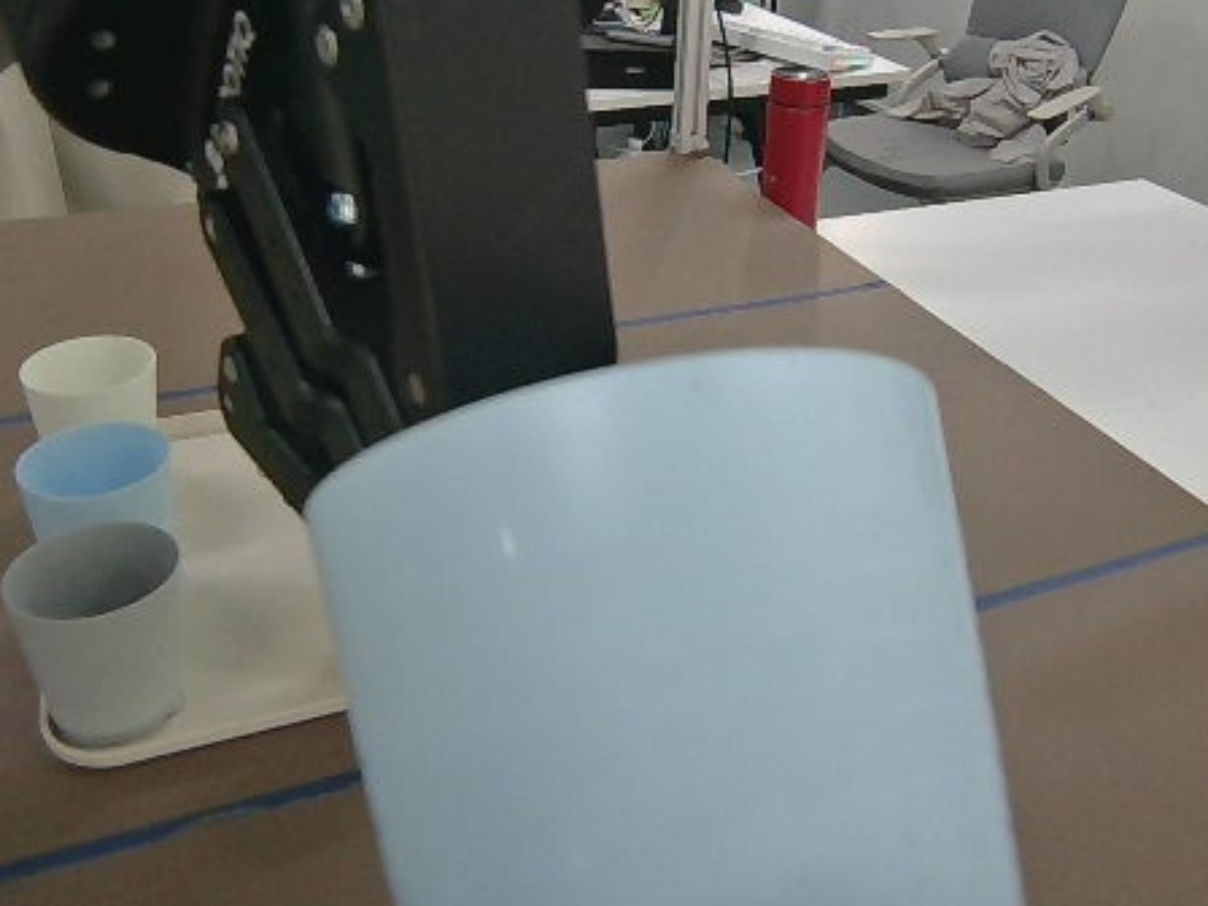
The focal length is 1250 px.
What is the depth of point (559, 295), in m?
0.173
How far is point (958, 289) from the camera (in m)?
1.358
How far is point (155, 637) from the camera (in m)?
0.572
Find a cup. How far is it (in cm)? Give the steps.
Position in the image: (93, 594)
Edge pixels: (89, 527), (94, 745)
Size in the image = sqrt((94 - 89)^2 + (745 - 527)^2) = 218 px
True size: about 10.1 cm
Distance from the camera = focal length * true size / size in the image = 1250 * 10.1 / 218 = 57.9 cm
